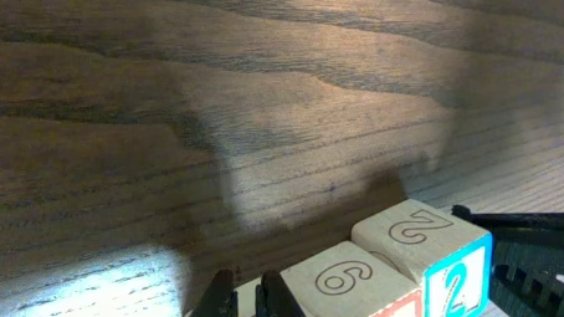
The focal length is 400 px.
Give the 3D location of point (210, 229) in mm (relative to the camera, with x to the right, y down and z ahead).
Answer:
(-19, 19, 108)

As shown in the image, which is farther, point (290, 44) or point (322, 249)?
point (322, 249)

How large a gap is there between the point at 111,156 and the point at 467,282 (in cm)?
10.9

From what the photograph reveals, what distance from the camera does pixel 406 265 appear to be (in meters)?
0.119

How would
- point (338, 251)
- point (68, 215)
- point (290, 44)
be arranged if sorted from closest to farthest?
1. point (68, 215)
2. point (290, 44)
3. point (338, 251)

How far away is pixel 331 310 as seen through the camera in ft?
0.350

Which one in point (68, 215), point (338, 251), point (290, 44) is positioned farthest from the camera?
point (338, 251)

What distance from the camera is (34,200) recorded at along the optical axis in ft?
0.268

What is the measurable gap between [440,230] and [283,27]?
0.078 metres

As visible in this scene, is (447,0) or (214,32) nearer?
(214,32)

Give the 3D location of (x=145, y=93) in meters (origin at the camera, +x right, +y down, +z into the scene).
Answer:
(-0.031, -0.015, 0.089)

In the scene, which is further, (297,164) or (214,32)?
(297,164)

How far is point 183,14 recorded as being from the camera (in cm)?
8.9

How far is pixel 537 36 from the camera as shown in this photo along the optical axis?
16.7 cm

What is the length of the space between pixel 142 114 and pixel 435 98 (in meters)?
0.101

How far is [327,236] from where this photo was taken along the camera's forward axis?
0.132 m

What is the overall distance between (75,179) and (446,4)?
0.123 meters

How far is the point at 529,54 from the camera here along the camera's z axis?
0.551ft

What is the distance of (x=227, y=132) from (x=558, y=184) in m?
0.183

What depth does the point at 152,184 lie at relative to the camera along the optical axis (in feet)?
0.314

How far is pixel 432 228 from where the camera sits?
0.131 metres

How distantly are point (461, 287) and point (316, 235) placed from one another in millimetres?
45

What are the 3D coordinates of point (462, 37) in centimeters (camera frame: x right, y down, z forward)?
(6.2, -4.1, 14.4)
